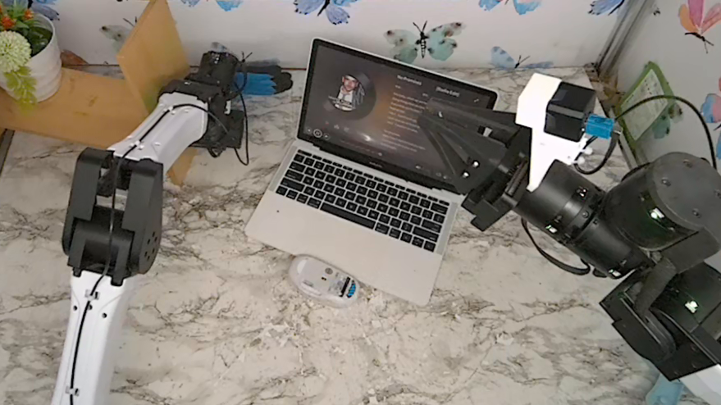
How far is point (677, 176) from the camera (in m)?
0.432
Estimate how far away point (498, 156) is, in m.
0.492
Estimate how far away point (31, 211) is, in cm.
102.9
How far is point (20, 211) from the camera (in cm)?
103.1
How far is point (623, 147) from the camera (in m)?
1.134
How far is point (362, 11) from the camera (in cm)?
114.9
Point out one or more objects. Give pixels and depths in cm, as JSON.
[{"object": "white pot green plant", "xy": [25, 53], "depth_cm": 95.6}, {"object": "white wireless mouse", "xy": [314, 275], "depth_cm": 92.2}]
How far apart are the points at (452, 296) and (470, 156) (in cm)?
44.6
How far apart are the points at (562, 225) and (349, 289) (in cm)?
46.0
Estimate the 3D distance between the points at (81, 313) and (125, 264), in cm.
7.1
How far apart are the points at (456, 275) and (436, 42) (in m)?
0.465
